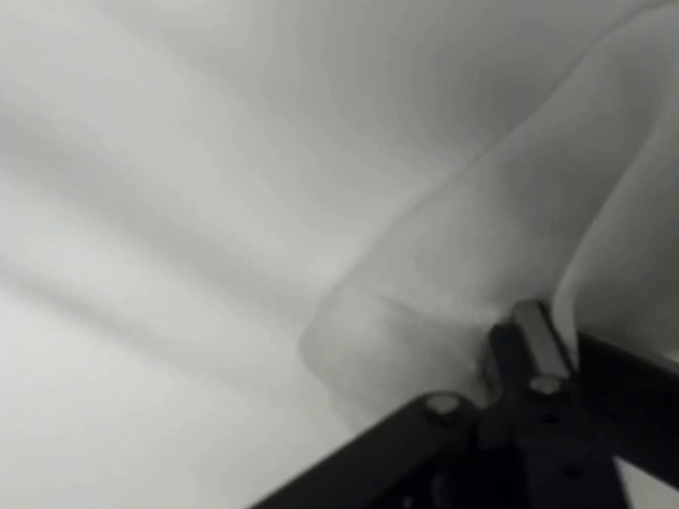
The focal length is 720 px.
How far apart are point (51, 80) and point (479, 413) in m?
0.109

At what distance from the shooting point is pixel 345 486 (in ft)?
0.330

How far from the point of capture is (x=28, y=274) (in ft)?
0.564

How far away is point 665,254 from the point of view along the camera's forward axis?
149 mm

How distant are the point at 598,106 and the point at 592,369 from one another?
5.5cm

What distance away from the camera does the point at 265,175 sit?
158 mm

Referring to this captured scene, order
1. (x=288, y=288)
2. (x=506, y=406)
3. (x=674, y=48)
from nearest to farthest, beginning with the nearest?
(x=506, y=406), (x=674, y=48), (x=288, y=288)

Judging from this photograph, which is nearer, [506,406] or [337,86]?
[506,406]

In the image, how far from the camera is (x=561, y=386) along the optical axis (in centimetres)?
11.7

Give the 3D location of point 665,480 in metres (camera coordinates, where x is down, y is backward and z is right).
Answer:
(0.043, -0.130, 0.061)

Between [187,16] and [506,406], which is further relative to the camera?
[187,16]

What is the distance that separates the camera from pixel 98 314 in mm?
175

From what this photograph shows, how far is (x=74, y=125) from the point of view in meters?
0.159

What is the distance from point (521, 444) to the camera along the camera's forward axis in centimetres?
9.9

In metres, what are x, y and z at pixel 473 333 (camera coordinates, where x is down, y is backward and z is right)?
(0.018, -0.160, 0.030)

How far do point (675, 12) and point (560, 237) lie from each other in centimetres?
5.1

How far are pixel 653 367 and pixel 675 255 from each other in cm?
3.2

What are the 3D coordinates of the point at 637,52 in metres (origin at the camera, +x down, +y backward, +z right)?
(-0.041, -0.143, 0.061)

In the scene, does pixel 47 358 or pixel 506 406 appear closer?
pixel 506 406

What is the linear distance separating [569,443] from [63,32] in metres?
0.124

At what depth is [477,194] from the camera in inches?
6.14

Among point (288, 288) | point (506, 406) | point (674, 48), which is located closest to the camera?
point (506, 406)
